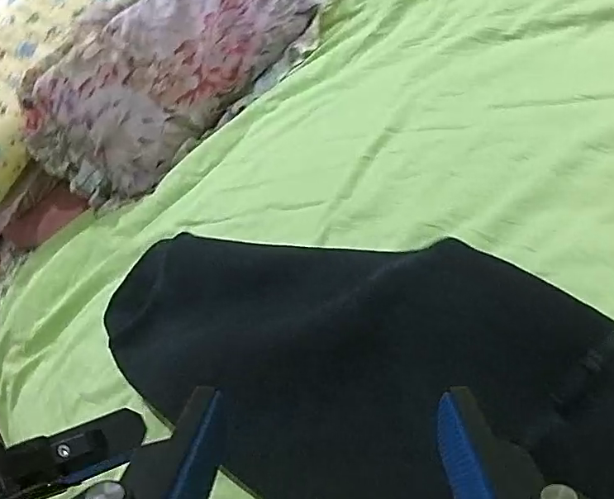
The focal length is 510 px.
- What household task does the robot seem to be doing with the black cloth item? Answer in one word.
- Folding
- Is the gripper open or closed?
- It is open.
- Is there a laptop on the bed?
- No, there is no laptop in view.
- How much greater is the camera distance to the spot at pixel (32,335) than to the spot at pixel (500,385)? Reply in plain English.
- by 33.6 cm
